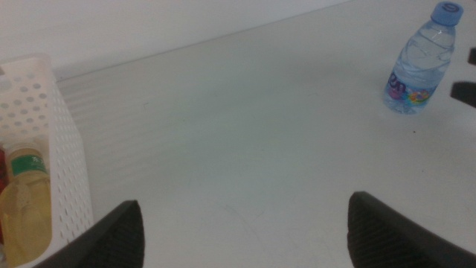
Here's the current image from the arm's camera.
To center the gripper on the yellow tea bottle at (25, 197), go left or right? To center on the yellow tea bottle at (25, 197), the arm must translate left.
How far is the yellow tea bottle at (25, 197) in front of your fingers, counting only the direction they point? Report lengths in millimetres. Ignoring sideways offset, the yellow tea bottle at (25, 197) is ahead of the fingertips along the tool axis by 213 millimetres.
